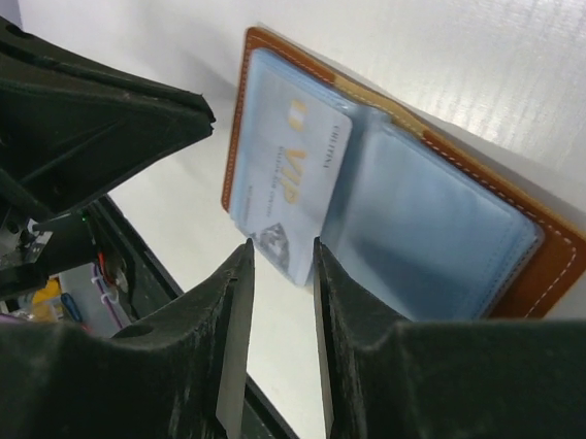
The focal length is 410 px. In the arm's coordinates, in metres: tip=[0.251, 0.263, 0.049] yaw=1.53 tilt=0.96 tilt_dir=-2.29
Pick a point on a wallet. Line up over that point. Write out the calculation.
Wallet: at (334, 162)
Spot straight below the gripper: (330, 234)
Gap right in the picture ≈ 0.003 m
Gap up in the picture ≈ 0.031 m
Picture right, in the arm's axes = (cos(yaw), sin(yaw)) = (cos(1.53), sin(1.53)) = (0.041, 0.999)
Picture up, in the arm's axes = (-sin(yaw), cos(yaw)) = (-0.999, 0.041)
Move = gap right × picture right + gap up × picture up = 0.003 × (0.041, 0.999) + 0.031 × (-0.999, 0.041) = (-0.031, 0.004) m
Target = tip + move = (0.251, 0.263) + (-0.031, 0.004) = (0.220, 0.267) m
Distance to move = √((-0.031)² + 0.004²) = 0.031 m
Lined up before moving (within 0.02 m)? 0.031 ≥ 0.02, so no
